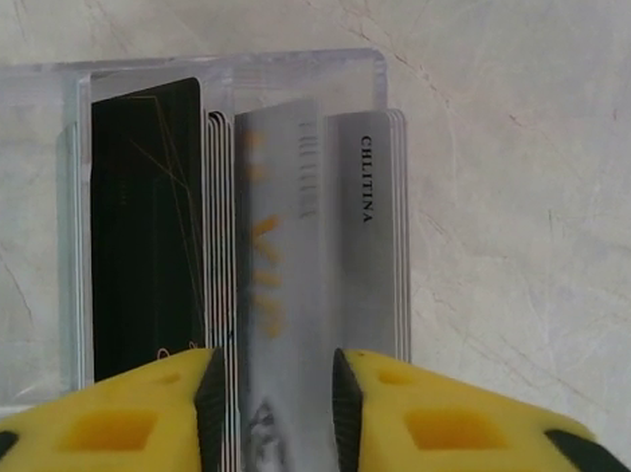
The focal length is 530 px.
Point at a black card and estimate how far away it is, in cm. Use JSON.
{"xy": [142, 231], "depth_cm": 12.1}
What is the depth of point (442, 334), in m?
0.18
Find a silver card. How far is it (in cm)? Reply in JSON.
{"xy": [283, 258], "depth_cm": 11.4}
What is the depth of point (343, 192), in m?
0.11
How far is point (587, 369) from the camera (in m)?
0.18
